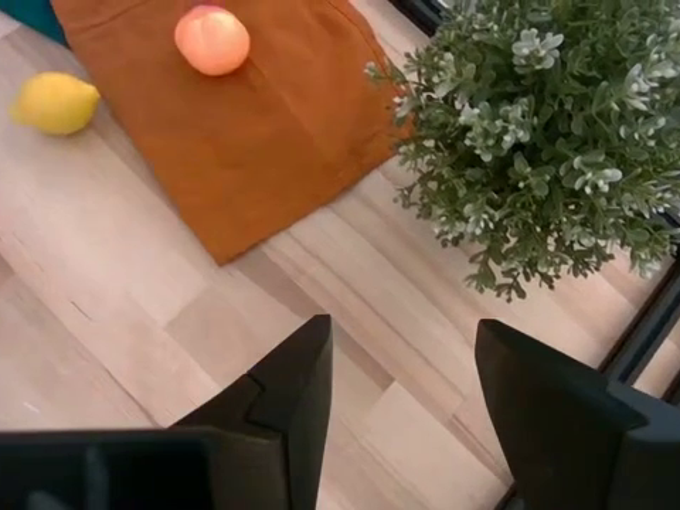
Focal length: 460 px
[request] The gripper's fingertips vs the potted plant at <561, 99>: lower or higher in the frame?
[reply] The gripper's fingertips are lower in the frame.
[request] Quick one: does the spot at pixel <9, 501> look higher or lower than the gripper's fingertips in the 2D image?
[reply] The spot at pixel <9, 501> is lower in the 2D image.
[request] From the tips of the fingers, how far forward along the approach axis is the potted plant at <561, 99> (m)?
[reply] Roughly 0.138 meters.
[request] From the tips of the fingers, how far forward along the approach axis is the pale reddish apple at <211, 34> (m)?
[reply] Roughly 0.290 meters.
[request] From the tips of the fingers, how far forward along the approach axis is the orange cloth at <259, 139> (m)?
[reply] Roughly 0.290 meters.
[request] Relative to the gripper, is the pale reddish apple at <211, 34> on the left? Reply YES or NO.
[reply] YES
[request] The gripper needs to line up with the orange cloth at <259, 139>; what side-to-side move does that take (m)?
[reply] Approximately 0.089 meters to the left.
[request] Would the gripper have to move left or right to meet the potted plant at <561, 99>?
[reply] Pretty sure it's right.
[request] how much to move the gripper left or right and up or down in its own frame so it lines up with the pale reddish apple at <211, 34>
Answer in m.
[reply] Move 0.120 meters to the left and 0.093 meters up.
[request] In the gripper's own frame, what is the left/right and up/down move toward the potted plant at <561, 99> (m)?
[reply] Aligning the claw with the potted plant at <561, 99> in gripper coordinates takes 0.088 meters to the right and 0.050 meters up.
